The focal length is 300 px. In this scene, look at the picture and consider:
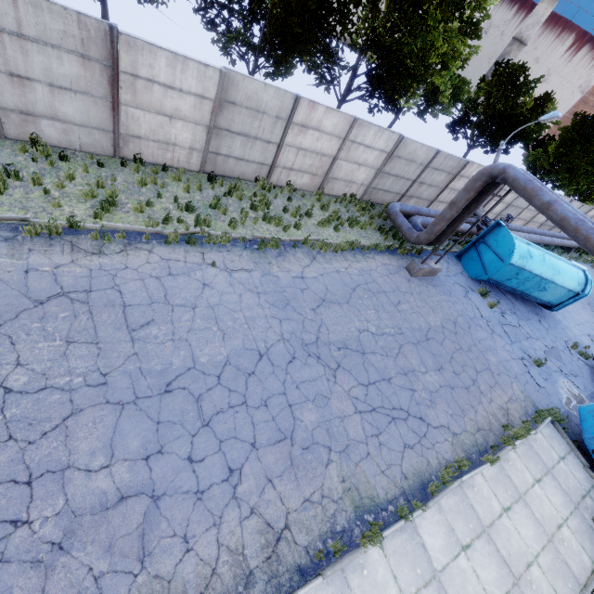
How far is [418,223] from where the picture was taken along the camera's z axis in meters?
14.5

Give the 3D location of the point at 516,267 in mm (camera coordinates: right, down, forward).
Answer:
(10751, -1432, 14547)

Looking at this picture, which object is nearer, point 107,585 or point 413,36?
point 107,585

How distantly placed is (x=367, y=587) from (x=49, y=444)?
6190mm

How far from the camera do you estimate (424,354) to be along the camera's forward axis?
34.3ft

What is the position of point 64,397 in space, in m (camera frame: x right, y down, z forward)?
(-4.27, 1.85, 5.46)

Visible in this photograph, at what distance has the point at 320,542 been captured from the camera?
564cm

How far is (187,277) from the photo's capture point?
27.3 feet

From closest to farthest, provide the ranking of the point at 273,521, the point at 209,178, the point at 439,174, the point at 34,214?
the point at 273,521, the point at 34,214, the point at 209,178, the point at 439,174

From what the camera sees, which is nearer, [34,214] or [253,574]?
[253,574]

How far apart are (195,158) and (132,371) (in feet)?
28.2

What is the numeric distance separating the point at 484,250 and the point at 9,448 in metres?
18.6

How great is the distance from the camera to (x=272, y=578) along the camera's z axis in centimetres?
504

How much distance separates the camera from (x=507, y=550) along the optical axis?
7.04 meters

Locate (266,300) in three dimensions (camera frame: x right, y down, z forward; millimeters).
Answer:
(-916, 99, 9023)

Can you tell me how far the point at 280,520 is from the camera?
5.55 metres

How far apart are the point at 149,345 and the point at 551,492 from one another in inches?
472

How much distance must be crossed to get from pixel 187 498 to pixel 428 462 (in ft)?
19.4

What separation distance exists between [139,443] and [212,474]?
146 cm

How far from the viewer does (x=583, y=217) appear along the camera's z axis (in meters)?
8.88

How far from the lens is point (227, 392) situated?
22.1ft

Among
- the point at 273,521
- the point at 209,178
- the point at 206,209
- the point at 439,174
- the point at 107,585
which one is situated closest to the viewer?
the point at 107,585
